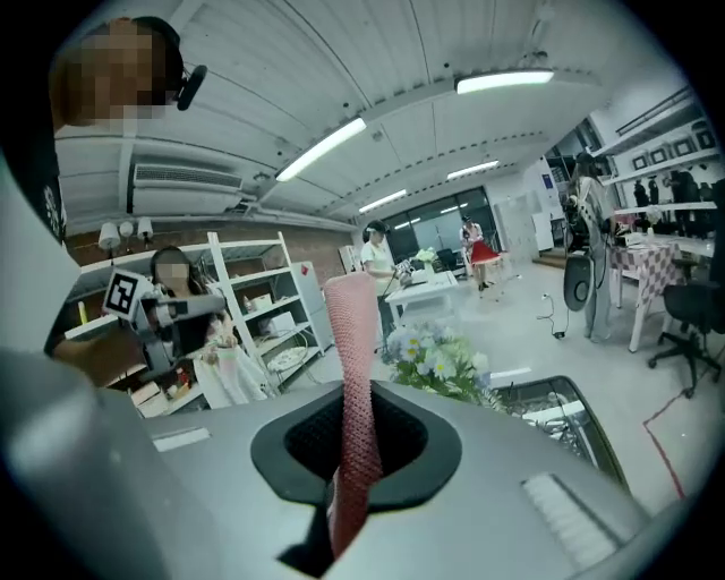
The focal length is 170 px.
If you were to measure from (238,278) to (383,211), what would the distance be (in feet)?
14.642

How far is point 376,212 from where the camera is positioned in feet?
16.291

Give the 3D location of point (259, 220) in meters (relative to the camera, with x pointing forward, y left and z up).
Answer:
(2.558, 1.743, 1.272)

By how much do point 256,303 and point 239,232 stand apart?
1379mm

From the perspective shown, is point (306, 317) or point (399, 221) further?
point (399, 221)

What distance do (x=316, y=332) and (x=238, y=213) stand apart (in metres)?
2.284

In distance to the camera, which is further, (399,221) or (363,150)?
(399,221)

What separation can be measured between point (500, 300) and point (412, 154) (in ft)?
9.687

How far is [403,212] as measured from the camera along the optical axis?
4.675 metres

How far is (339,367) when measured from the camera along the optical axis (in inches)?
86.44

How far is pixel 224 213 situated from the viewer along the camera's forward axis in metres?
2.007

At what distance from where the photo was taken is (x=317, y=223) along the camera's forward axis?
385.4 cm

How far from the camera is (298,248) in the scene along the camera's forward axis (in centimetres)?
350.4

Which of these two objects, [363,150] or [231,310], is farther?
[363,150]

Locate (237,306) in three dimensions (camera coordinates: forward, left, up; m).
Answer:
(1.605, 1.334, -0.130)

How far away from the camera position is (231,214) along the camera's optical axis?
82.91 inches

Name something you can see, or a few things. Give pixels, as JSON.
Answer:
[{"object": "cloth", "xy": [352, 375]}]

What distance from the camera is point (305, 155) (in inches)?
59.86
